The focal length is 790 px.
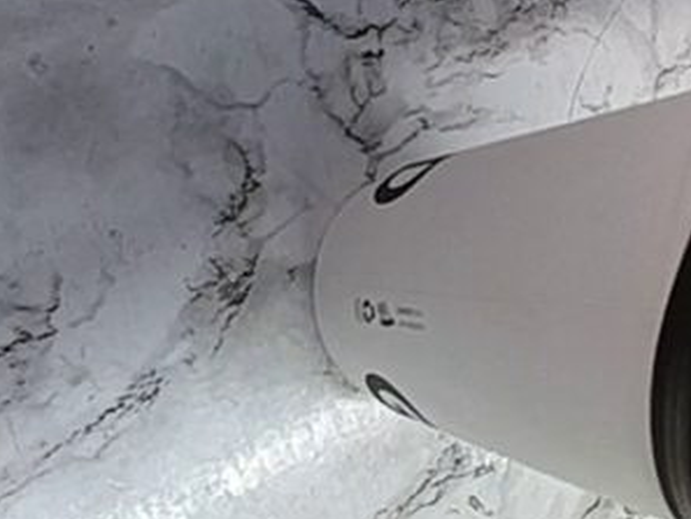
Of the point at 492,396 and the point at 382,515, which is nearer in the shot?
the point at 492,396

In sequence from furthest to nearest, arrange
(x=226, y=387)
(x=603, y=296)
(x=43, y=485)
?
(x=226, y=387), (x=43, y=485), (x=603, y=296)

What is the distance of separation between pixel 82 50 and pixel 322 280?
0.077 meters

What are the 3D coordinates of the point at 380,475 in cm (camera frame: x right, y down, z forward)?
(0.9, 5.8, 20.4)

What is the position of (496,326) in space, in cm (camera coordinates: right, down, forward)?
(2.5, 1.1, 12.9)

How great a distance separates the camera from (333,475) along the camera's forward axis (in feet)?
0.640

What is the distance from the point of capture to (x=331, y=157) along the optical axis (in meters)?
0.193

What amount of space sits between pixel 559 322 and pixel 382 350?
0.057 meters

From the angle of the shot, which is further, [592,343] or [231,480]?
[231,480]

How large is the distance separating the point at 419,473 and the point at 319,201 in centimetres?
8.0

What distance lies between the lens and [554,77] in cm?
24.2

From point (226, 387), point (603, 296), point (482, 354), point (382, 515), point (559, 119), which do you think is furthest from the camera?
point (559, 119)

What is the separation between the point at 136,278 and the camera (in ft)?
0.543

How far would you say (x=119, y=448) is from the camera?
0.163m

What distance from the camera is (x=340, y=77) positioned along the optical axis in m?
0.195

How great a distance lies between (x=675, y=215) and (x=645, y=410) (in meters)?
0.027

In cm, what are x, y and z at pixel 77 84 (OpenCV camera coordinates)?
(-5.7, -3.6, 15.7)

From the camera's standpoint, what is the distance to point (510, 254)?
5.06 inches

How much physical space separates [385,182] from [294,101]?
1.17 inches

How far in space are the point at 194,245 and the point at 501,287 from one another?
7.5cm

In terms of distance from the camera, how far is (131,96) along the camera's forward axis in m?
0.164

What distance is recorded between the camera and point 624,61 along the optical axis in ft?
0.865

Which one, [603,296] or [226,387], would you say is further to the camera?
[226,387]
